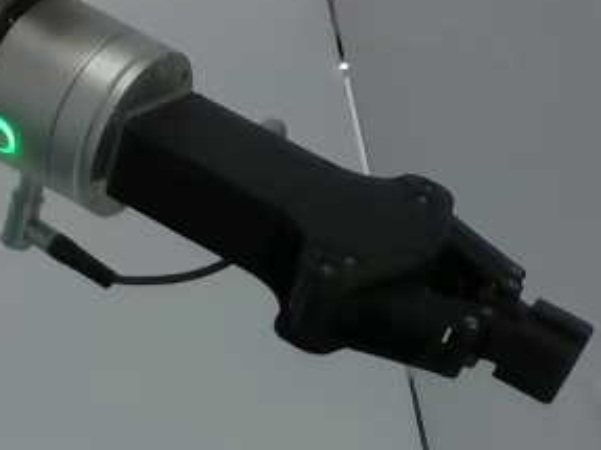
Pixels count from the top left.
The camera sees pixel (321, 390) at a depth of 37.1 inches.
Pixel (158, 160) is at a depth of 15.7 inches.
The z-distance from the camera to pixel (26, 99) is 15.8 inches.
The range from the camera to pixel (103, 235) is 35.0 inches.
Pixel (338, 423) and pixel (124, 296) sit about 7.5 inches from each other.
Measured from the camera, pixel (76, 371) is 34.2 inches away.
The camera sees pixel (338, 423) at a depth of 37.2 inches.
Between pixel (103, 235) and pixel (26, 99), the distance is 19.5 inches.
